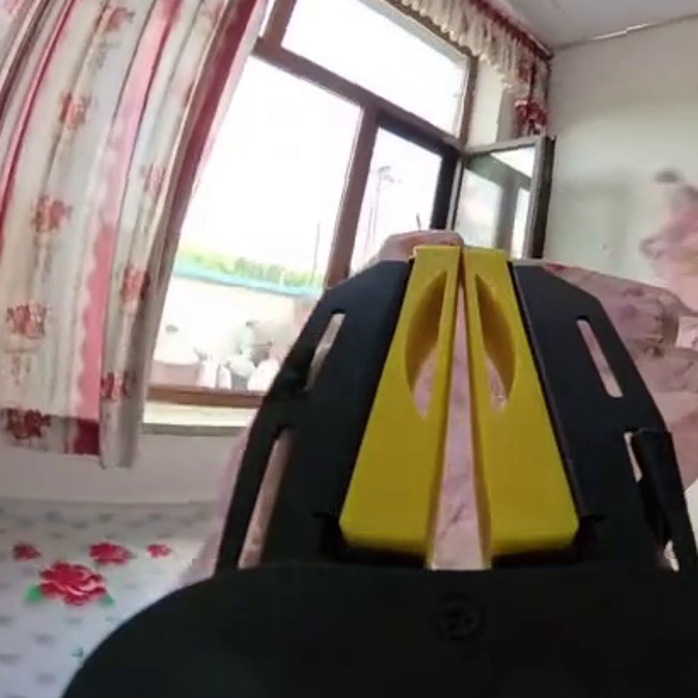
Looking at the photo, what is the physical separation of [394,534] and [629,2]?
326.4cm

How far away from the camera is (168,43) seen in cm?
176.2

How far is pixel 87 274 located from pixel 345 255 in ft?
4.661

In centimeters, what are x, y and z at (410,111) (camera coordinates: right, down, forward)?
(34.1, -147.5, 272.4)

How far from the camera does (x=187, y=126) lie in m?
1.930

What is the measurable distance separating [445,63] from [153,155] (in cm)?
205.2

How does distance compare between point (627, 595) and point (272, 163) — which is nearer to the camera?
point (627, 595)

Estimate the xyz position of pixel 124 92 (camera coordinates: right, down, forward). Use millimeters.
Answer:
(-992, -989, 1731)

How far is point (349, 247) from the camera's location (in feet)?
8.987

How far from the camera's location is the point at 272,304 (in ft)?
8.438

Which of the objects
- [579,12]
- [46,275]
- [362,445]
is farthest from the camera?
[579,12]

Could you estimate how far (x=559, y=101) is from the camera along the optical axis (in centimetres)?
269.7

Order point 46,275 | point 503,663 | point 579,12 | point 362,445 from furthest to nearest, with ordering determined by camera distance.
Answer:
point 579,12, point 46,275, point 362,445, point 503,663

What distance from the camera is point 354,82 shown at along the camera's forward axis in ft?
8.096

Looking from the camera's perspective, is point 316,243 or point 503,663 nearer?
point 503,663

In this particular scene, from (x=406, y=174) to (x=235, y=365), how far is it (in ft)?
5.075

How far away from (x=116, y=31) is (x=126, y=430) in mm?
1633

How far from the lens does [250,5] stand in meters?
1.906

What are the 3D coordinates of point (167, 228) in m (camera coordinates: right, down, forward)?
(-0.795, -0.478, 1.973)

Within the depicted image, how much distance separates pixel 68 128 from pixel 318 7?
4.936 ft

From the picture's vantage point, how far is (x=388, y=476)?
0.246 feet

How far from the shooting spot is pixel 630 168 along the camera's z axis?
232.2cm

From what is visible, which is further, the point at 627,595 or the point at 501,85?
the point at 501,85
